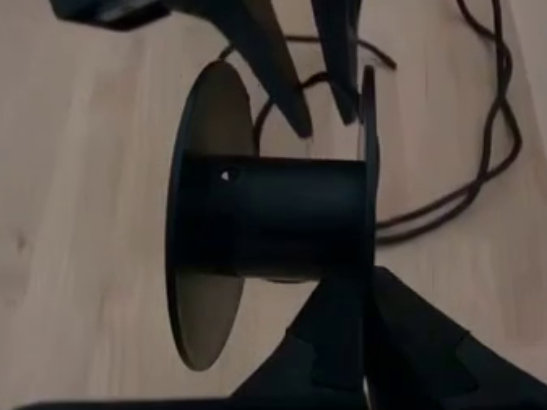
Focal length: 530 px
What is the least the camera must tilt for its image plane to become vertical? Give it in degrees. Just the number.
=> 64
